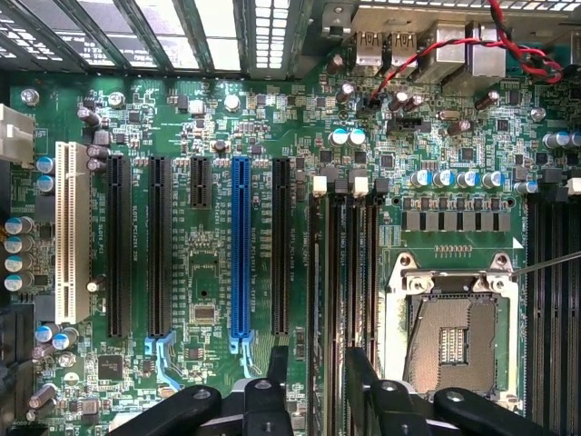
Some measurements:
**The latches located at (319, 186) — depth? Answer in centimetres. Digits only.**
17.1

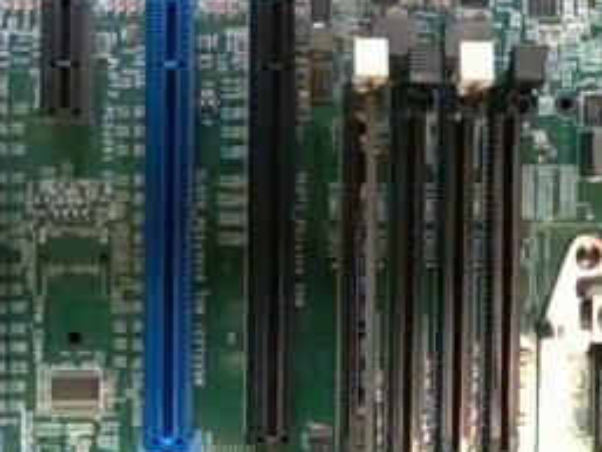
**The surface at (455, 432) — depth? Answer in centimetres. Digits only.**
19.6

